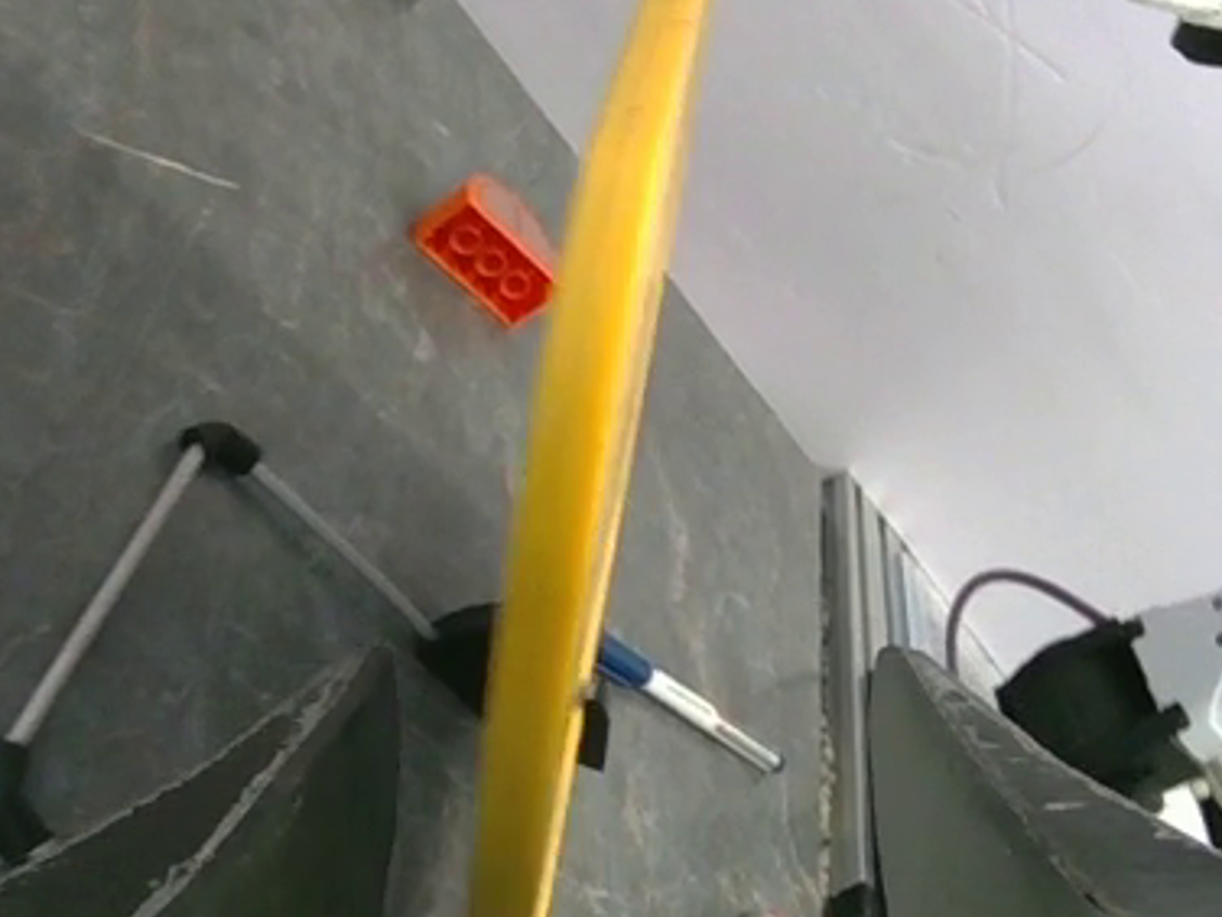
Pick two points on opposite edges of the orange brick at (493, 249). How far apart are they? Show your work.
Actual size ≈ 4.5 cm
Edge pixels: (458, 285), (532, 211)
Size in the image = √((532 − 458)² + (285 − 211)²) = 105 px
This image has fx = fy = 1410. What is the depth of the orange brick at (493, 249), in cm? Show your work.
Distance from the camera = focal length × actual size ÷ size in the image = 1410 × 4.5 ÷ 105 = 60.4 cm
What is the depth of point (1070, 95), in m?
0.827
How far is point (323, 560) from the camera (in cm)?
42.8
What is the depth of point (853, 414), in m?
0.947
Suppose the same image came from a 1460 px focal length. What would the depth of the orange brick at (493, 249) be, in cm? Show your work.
Distance from the camera = focal length × actual size ÷ size in the image = 1460 × 4.5 ÷ 105 = 62.6 cm
